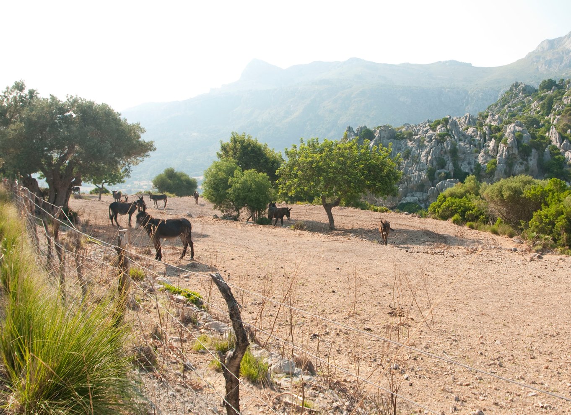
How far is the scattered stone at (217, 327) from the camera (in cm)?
607.8
